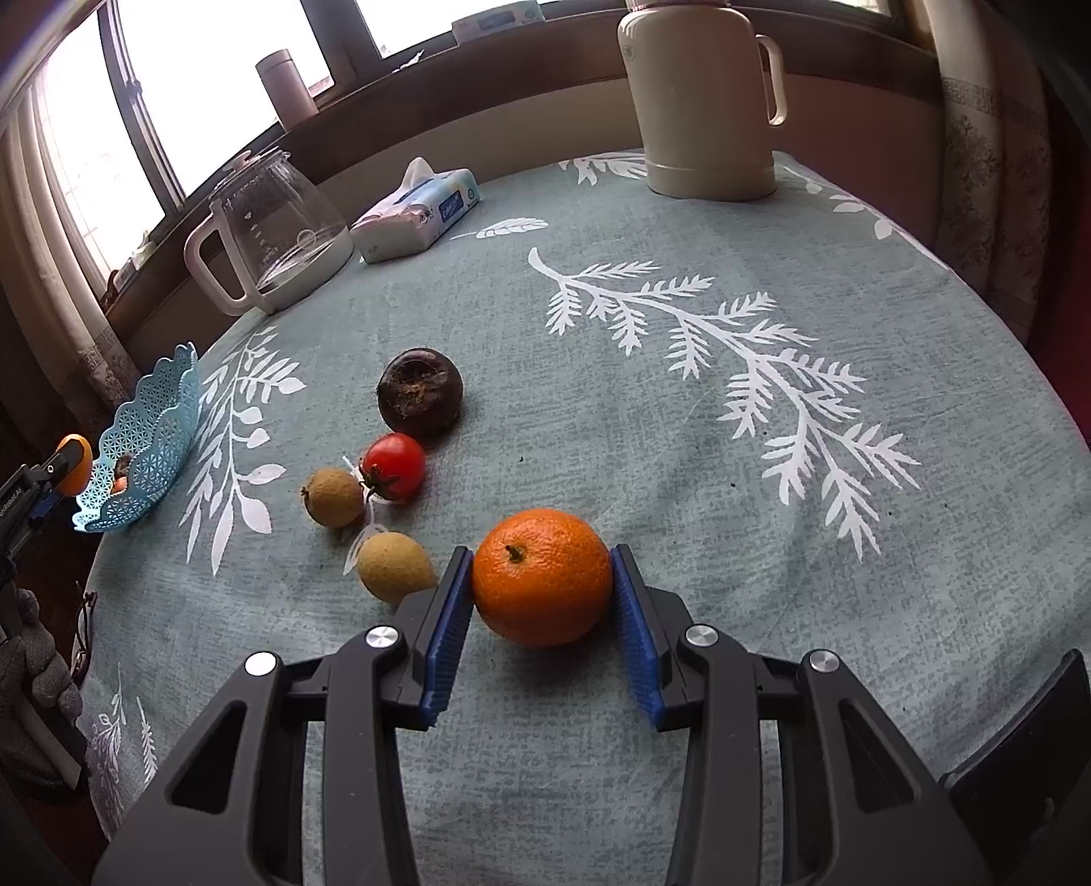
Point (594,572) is 2.4 cm above the work surface.
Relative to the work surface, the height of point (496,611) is 2.6 cm.
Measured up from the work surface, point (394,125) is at 12.8 cm.
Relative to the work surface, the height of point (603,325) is 0.0 cm.
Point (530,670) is 0.0 cm above the work surface.
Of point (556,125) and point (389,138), point (389,138) is higher.
